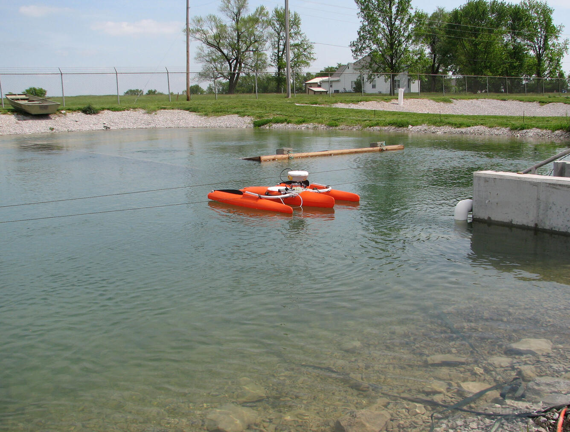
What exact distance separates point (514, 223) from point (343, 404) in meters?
5.88

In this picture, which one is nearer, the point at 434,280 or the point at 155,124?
the point at 434,280

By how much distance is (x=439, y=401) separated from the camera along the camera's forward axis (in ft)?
13.1

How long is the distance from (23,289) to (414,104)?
120 ft

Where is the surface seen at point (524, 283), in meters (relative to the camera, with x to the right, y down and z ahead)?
(3.05, 0.85, 6.43)

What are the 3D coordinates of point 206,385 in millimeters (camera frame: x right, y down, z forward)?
(-673, 1447, 4324)

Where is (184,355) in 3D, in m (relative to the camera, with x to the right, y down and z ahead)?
(-0.96, 1.33, 4.81)

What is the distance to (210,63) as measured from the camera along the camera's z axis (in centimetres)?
7400

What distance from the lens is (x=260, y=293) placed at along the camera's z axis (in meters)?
6.20

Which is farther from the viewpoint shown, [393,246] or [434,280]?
[393,246]

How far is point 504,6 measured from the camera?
68.6 metres

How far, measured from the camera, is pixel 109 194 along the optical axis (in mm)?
12133

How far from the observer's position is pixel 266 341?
5.02 m

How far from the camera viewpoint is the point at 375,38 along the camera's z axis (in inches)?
2338

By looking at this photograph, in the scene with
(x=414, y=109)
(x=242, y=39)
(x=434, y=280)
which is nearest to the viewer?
(x=434, y=280)

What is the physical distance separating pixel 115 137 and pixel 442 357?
2513cm

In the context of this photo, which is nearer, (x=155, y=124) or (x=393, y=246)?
(x=393, y=246)

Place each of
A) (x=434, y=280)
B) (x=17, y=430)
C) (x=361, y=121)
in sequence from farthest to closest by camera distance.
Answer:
(x=361, y=121), (x=434, y=280), (x=17, y=430)

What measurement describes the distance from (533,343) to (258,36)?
2900 inches

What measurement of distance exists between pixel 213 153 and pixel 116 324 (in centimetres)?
1438

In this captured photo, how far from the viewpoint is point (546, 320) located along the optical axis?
5.32 m

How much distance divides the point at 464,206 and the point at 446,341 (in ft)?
15.9

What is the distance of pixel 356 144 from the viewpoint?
21.9 meters
